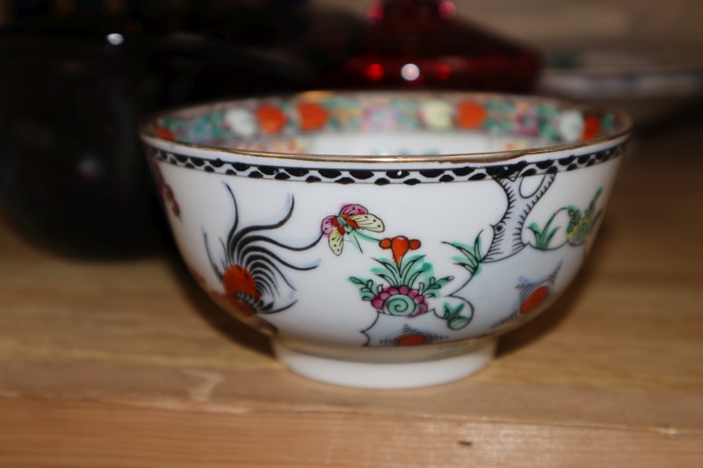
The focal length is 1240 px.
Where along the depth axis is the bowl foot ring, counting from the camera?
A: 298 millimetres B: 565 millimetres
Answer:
A
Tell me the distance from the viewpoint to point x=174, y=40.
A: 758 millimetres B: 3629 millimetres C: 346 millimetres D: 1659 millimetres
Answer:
C
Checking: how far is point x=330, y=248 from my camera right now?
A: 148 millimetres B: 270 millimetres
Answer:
B
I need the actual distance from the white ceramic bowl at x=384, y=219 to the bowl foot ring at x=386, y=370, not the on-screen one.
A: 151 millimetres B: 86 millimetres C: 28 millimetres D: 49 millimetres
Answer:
D
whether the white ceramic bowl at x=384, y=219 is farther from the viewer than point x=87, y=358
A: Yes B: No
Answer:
B
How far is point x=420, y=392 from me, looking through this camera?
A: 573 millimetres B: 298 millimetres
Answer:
B
